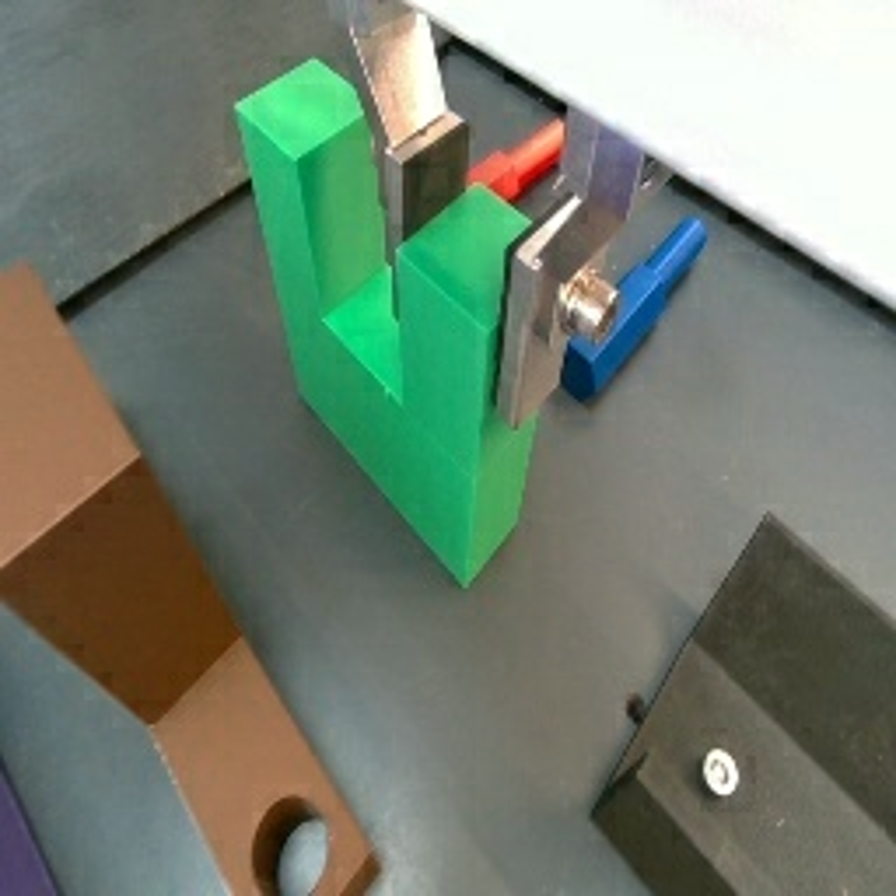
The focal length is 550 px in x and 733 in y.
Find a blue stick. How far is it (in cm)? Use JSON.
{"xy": [631, 299], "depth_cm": 23.9}
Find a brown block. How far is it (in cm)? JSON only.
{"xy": [106, 565], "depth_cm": 11.1}
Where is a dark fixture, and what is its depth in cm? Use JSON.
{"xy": [750, 719], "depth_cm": 17.6}
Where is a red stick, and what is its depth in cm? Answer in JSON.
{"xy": [519, 166], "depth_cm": 28.9}
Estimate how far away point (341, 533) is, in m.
0.211
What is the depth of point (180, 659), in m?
0.144
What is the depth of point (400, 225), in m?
0.149
